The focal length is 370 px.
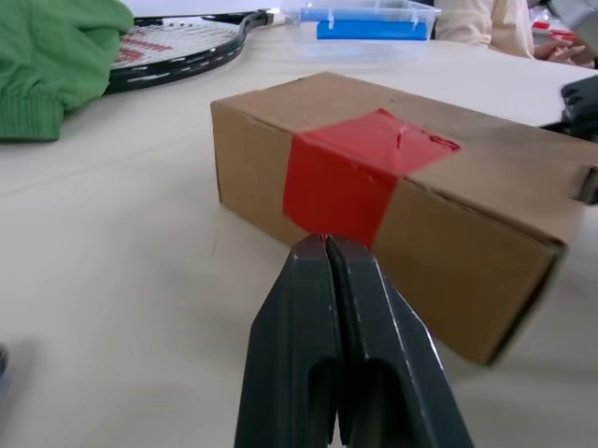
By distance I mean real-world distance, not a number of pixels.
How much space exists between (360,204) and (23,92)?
0.262m

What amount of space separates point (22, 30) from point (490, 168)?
33.4cm

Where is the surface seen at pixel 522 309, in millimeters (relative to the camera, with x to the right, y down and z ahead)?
(63, 24, 103)

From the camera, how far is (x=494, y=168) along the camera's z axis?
12.4 cm

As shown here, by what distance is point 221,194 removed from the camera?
196 millimetres

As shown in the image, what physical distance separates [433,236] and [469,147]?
0.050 meters

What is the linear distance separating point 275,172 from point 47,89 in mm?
213

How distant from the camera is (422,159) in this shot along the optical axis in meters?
0.126

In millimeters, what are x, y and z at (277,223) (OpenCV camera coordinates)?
(-10, -1, 169)

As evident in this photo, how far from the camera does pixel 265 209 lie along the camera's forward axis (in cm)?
17.2

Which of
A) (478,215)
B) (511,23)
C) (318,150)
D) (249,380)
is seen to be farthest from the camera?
(511,23)

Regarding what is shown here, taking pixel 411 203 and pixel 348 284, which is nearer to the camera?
pixel 348 284

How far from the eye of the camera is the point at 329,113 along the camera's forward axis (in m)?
0.160

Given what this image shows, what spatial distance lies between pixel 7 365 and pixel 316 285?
0.405 ft

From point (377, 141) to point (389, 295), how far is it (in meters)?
0.085

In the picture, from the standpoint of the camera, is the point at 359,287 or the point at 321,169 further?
the point at 321,169

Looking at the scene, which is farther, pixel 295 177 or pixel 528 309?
pixel 295 177

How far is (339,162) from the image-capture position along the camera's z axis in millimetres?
129

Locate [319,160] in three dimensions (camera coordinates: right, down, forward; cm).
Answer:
(0.7, -2.4, 13.5)

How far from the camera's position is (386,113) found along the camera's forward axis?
16.5 cm

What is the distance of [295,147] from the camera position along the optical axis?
14.1cm

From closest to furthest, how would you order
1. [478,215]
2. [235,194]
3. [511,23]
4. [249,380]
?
[249,380] < [478,215] < [235,194] < [511,23]

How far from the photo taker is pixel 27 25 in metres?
0.276
